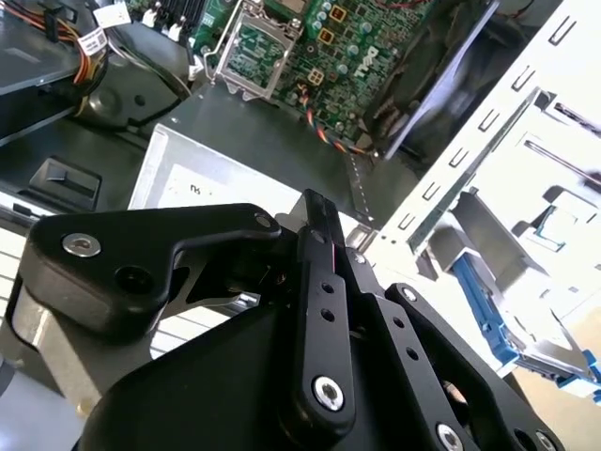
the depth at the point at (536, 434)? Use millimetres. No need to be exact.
77 mm.
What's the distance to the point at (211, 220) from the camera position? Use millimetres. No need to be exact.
100 mm.
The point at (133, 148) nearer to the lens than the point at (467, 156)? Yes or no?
No.
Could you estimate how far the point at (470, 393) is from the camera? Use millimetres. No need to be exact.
89 mm.
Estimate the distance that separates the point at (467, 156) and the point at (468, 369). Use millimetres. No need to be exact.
129 mm.
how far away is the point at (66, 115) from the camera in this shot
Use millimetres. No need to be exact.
332 mm.
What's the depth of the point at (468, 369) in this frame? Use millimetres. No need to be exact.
92 mm.
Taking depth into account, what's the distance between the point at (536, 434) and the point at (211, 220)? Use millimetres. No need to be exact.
89 mm.
